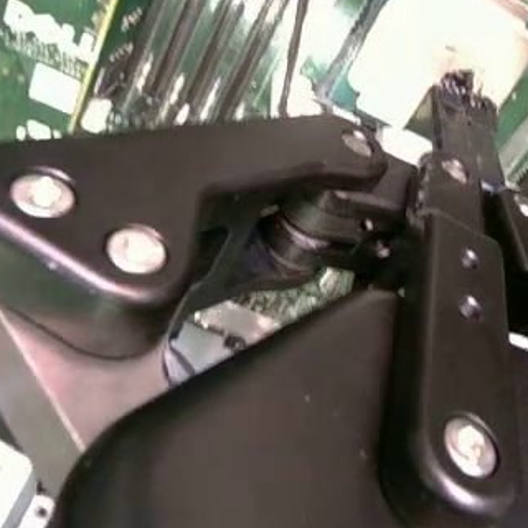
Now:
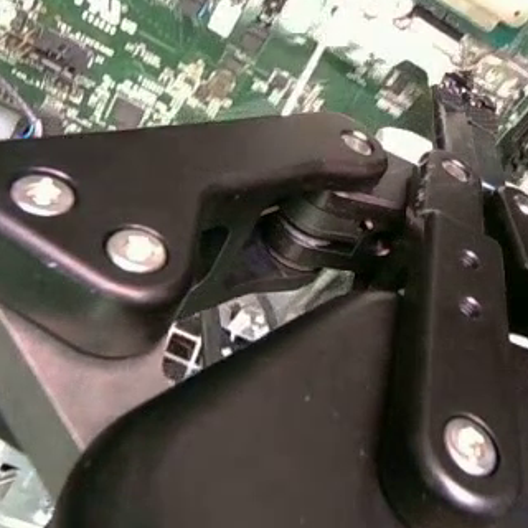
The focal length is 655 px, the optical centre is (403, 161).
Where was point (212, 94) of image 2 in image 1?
hidden
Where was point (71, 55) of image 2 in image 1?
hidden
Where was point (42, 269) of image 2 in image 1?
on the gripper
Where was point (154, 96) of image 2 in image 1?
hidden
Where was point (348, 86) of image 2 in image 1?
hidden
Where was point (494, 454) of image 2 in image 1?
on the gripper
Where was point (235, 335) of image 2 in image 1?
hidden
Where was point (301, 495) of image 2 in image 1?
on the gripper
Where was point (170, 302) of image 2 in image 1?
on the gripper
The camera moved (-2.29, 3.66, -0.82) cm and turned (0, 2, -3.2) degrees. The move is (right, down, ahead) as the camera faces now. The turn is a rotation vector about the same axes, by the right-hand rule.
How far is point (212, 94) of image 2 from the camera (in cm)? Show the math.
Match in image 1: hidden, so can't triangulate
Depth by eye: about 22.7 cm
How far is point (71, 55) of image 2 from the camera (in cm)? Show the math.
Match in image 1: hidden, so can't triangulate
Depth by eye: about 21.9 cm
